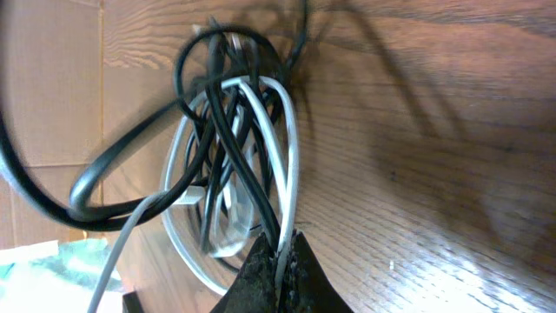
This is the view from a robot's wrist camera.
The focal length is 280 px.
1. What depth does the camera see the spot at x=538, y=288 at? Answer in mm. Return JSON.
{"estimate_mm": 79}
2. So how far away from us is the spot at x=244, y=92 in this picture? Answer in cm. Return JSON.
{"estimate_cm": 13.5}
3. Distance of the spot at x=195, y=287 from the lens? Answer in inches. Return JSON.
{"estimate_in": 11.0}
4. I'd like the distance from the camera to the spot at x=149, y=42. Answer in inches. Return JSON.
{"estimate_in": 14.4}
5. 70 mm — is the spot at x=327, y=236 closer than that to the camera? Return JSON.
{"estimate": false}
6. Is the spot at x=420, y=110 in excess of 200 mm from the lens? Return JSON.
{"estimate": false}
